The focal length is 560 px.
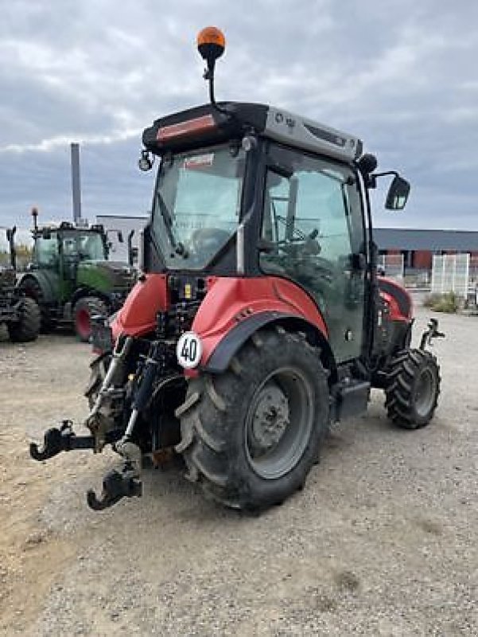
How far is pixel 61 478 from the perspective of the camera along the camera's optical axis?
3.94m

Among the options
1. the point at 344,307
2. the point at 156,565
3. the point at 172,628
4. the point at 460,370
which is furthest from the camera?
the point at 460,370

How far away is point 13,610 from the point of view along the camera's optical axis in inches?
99.5

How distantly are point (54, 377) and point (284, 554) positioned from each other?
17.0ft

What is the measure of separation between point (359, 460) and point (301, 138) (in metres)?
2.40

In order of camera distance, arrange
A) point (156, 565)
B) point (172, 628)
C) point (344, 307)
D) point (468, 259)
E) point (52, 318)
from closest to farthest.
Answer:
point (172, 628)
point (156, 565)
point (344, 307)
point (52, 318)
point (468, 259)

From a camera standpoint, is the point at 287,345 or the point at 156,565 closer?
the point at 156,565

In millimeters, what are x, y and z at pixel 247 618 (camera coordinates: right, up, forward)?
(39, -1328, 2480)

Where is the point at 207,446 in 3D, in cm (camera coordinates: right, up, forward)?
(-17, -70, 305)

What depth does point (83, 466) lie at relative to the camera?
13.6 feet

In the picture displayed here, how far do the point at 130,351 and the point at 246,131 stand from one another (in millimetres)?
1609

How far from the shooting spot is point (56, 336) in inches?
444

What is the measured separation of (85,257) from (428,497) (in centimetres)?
910

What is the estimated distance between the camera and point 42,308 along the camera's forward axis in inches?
436

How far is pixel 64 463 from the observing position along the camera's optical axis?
4215 mm

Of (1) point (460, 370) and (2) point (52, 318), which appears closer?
(1) point (460, 370)

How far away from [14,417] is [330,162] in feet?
12.6

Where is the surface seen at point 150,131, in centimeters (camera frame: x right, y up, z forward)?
(-62, 132, 395)

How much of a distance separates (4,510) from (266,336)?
1.97m

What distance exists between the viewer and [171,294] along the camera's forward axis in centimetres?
395

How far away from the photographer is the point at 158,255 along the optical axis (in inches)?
163

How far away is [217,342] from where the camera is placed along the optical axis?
3.09m

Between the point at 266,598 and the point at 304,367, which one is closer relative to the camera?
the point at 266,598
